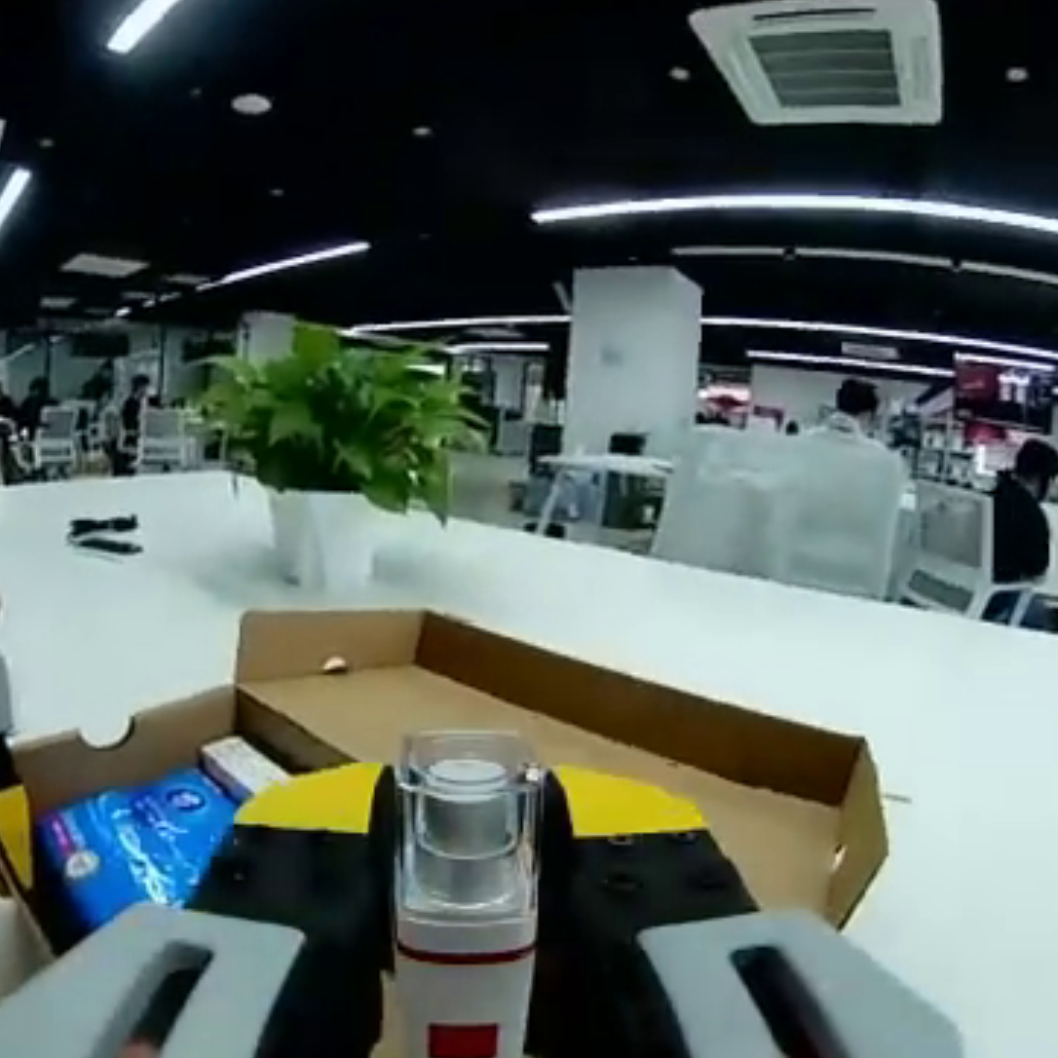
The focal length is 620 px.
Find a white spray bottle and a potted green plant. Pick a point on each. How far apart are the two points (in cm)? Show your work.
White spray bottle: at (460, 965), depth ≈ 9.1 cm
Potted green plant: at (331, 448), depth ≈ 73.5 cm
Offset in the image plane ≈ 20.0 cm
Depth offset = 73.5 - 9.1 = 64.4 cm
Total distance = √(offset in the image plane² + depth offset²) = √(20.0² + 64.4²) = 67.4 cm
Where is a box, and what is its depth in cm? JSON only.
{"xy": [691, 761], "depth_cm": 30.4}
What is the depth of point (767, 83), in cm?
186.9
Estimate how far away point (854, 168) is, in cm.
245.5
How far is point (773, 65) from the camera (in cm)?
173.0
